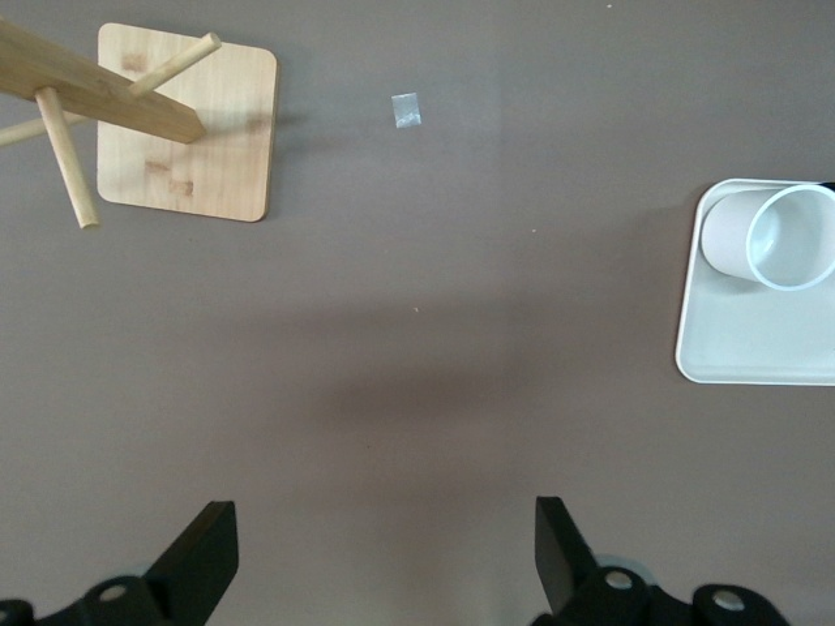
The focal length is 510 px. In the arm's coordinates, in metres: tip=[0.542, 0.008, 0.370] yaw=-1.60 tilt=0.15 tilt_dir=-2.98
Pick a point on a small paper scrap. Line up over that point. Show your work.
Small paper scrap: at (407, 111)
Where the gripper would land: (401, 294)
Gap right in the picture ≈ 0.011 m
Gap up in the picture ≈ 0.179 m
Picture right, in the arm's axes = (cos(yaw), sin(yaw)) = (cos(-1.60), sin(-1.60)) = (-0.029, -1.000)
Picture up, in the arm's axes = (-sin(yaw), cos(yaw)) = (1.000, -0.029)
Move = gap right × picture right + gap up × picture up = 0.011 × (-0.029, -1.000) + 0.179 × (1.000, -0.029) = (0.179, -0.016) m
Goal = tip + move = (0.542, 0.008) + (0.179, -0.016) = (0.721, -0.008) m
Distance to move = √(0.179² + (-0.016)²) = 0.180 m
Lined up before the move (within 0.02 m)? 0.180 ≥ 0.02, so no
